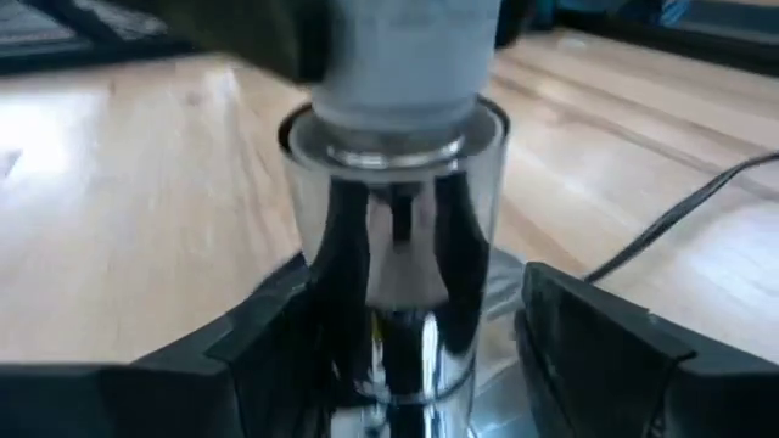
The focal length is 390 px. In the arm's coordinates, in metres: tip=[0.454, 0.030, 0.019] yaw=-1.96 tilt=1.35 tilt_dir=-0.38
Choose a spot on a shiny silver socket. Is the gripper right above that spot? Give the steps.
Shiny silver socket: pixel (396, 194)
Going straight down, the gripper lands at: (428, 354)
Offset right in the image ≈ -0.007 m
Offset up in the image ≈ -0.028 m (as if seen from straight overhead; perspective puts the point's pixel above the landing spot)
Image right, in the arm's axes = (cos(yaw), sin(yaw)) = (cos(-1.96), sin(-1.96)) = (-0.379, -0.925)
Image up, in the arm's axes = (-sin(yaw), cos(yaw)) = (0.925, -0.379)
Move = offset right × image right + offset up × image up = -0.007 × (-0.379, -0.925) + (-0.028) × (0.925, -0.379) = (-0.023, 0.017) m
New position = tip + move = (0.454, 0.030) + (-0.023, 0.017) = (0.431, 0.047) m
Length of the move = √((-0.023)² + 0.017²) = 0.029 m
Lined up (within 0.02 m)? 0.029 ≥ 0.02, so no
